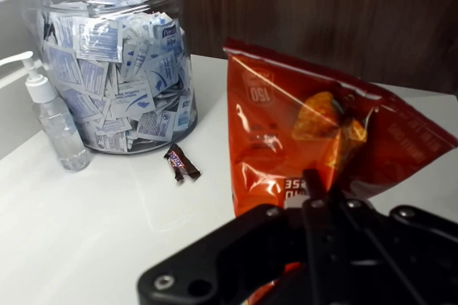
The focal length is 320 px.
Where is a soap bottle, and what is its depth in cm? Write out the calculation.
Location: (63, 126)
Edges: (11, 56), (85, 167)
Size in the image = √((85 − 11)² + (167 − 56)²) = 133 px
Physical size ≈ 17.9 cm
Depth = focal length × physical size / size in the image = 320 × 17.9 / 133 = 43.1 cm
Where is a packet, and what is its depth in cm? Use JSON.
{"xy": [255, 130], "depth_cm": 17.1}
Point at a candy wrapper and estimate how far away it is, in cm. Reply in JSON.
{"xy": [180, 164], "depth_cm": 49.0}
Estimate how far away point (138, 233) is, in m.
0.414
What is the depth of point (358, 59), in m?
0.737
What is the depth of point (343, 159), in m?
0.148
